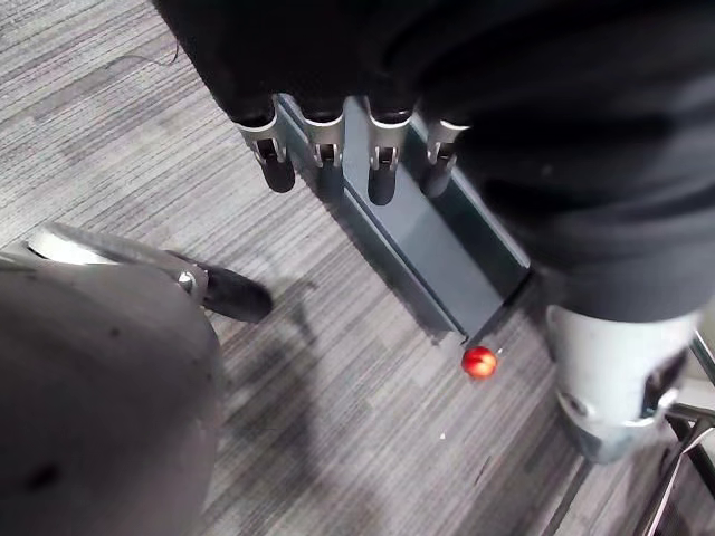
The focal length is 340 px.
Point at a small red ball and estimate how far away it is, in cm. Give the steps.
Position in the image: (479, 360)
Opposite edges: (461, 363), (497, 363)
Size in pixels = 497 − 461 = 36 px
Actual size ≈ 6.6 cm
Depth = focal length × actual size ÷ size in pixels = 340 × 6.6 ÷ 36 = 62.3 cm
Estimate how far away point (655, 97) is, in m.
0.05
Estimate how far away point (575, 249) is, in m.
0.08
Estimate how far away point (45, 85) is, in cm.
50.4
